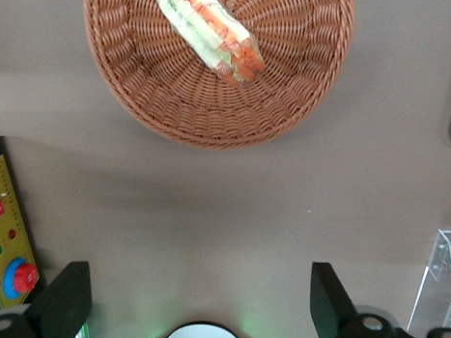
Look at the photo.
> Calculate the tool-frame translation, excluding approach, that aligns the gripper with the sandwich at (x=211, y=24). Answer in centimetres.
0.6 to the left, 13.6 up
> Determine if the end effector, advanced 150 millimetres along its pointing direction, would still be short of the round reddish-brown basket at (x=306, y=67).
yes
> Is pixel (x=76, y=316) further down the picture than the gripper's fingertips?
yes
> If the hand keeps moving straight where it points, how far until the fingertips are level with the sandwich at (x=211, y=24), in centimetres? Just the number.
22.2
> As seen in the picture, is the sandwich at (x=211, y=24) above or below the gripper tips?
above
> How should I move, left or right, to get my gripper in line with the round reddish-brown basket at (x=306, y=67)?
right
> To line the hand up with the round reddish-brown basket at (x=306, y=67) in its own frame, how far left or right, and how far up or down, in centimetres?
10.6 to the right, 10.1 up
